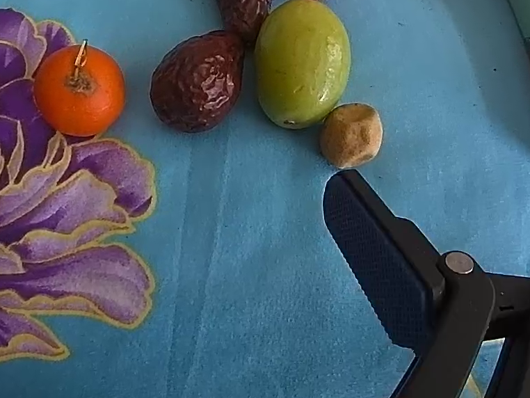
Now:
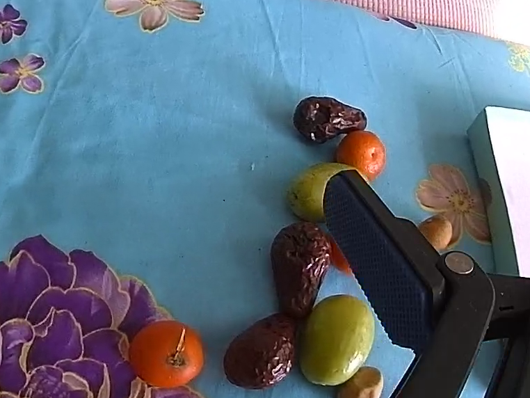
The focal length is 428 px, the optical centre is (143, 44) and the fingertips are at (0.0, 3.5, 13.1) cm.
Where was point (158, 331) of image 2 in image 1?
[58, 54]
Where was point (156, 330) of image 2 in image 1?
[57, 55]
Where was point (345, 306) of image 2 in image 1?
[298, 7]
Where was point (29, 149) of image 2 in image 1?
out of view
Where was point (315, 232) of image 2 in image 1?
out of view
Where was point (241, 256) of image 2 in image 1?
out of view
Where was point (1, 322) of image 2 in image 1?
out of view
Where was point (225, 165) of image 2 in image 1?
out of view
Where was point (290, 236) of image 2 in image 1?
out of view
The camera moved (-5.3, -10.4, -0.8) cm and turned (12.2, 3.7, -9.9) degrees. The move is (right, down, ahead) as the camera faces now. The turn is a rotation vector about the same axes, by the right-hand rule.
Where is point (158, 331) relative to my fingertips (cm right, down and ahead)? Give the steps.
Match in image 1: (58, 54)
Lens distortion: too large to triangulate
Depth ≈ 17.0 cm
Right of the camera ≈ 0.7 cm
Down from the camera ≈ 13.6 cm
Offset = (right, down, depth) - fingertips = (0.7, 13.6, 17.0) - (0.0, 3.5, 13.1) = (0.7, 10.1, 3.9) cm
Between the fingers? no
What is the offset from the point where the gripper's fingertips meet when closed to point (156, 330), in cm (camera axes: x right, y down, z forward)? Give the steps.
Match in image 1: (57, 55)
Lens distortion: too large to triangulate
Depth ≈ 17.0 cm
Right of the camera ≈ 0.6 cm
Down from the camera ≈ 13.5 cm
Offset = (right, down, depth) - fingertips = (0.6, 13.5, 17.0) - (0.0, 3.5, 13.1) = (0.6, 10.0, 3.9) cm
Between the fingers? no
